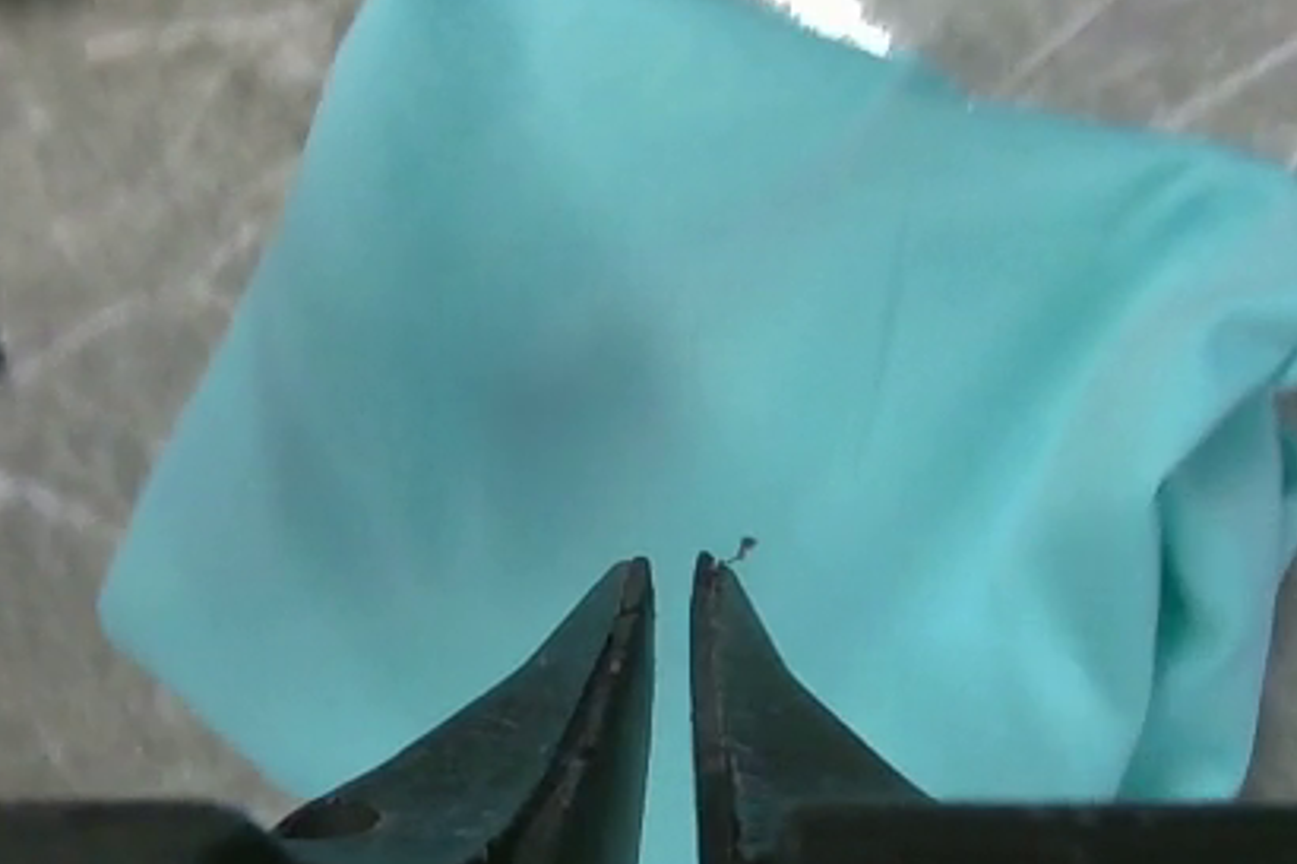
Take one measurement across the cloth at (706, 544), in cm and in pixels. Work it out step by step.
Physical size ≈ 23.1 cm
Opposite edges: (204, 373), (1255, 732)
Size in pixels = sqrt((1255 - 204)^2 + (732 - 373)^2) = 1111 px
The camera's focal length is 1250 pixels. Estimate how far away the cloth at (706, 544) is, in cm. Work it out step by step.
Depth = focal length * physical size / size in pixels = 1250 * 23.1 / 1111 = 26.0 cm
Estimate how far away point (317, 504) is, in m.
0.279
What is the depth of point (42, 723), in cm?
34.8
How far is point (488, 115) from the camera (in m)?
0.277
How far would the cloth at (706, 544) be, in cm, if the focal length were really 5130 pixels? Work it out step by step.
Depth = focal length * physical size / size in pixels = 5130 * 23.1 / 1111 = 106.7 cm
